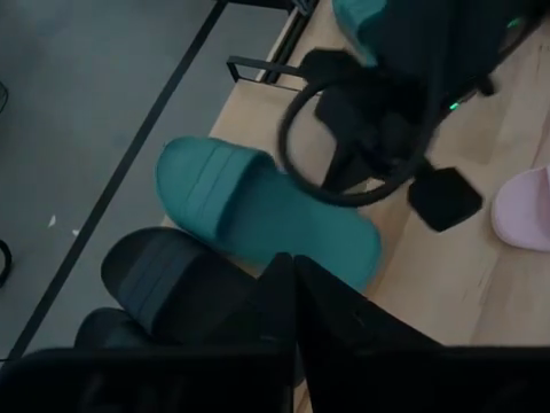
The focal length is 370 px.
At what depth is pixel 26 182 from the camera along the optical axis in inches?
73.60

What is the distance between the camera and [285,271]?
3.64 inches

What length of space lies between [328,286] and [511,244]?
46.0 cm

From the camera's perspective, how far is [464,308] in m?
0.443

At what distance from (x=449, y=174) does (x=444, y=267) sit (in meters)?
0.225

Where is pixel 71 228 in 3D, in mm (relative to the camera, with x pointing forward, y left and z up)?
(1686, 952, -105)

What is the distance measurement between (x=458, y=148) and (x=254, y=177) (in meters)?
0.312

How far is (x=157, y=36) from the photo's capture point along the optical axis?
6.613 ft

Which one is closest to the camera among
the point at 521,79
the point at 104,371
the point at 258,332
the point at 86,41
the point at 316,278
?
the point at 104,371

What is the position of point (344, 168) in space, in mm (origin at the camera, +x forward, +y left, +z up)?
(337, -62, 34)

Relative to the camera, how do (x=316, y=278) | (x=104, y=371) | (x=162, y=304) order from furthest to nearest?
(x=162, y=304) > (x=316, y=278) > (x=104, y=371)

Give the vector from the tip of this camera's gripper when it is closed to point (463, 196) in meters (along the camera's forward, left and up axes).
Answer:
(0.159, -0.128, 0.027)

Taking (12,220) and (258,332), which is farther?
(12,220)

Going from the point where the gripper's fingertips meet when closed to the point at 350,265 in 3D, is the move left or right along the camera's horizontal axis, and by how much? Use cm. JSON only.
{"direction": "right", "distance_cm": 6.6}

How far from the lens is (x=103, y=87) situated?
1.982m

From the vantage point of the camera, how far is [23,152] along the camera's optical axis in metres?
1.960

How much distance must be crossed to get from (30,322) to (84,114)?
3.538 feet

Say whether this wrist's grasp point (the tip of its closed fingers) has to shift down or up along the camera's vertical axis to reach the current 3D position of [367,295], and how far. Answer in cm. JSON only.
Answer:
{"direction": "down", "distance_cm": 9.3}

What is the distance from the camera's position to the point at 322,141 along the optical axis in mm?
570

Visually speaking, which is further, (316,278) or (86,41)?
(86,41)

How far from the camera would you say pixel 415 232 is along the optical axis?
0.488 m

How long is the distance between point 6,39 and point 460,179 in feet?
10.068

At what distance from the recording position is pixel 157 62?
194.2 cm

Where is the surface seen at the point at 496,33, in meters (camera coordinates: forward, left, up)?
(0.179, -0.104, 0.081)

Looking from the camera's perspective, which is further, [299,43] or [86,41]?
[86,41]

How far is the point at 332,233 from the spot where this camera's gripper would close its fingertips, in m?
0.263

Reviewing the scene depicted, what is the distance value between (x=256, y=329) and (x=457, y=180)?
25.8cm
